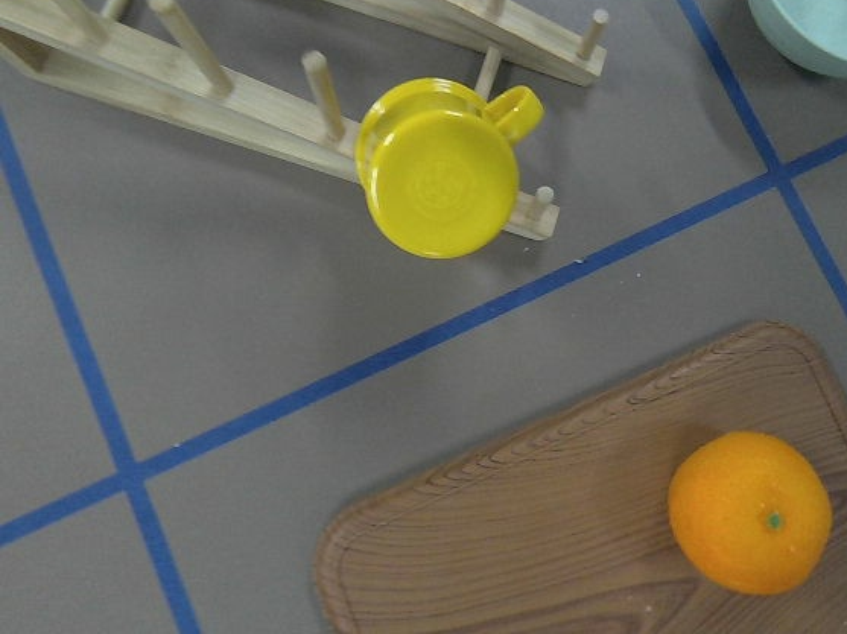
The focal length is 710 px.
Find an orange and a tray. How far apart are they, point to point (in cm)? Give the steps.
Orange: pixel (748, 500), depth ≈ 32.8 cm
Tray: pixel (539, 534), depth ≈ 36.7 cm
Gap in the image plane ≈ 9.9 cm
Depth gap = 36.7 − 32.8 = 3.9 cm
Straight-line distance = √(gap in the image plane² + depth gap²) = √(9.9² + 3.9²) = 10.6 cm
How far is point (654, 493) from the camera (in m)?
0.376
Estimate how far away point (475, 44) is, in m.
0.416
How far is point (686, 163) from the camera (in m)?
0.424
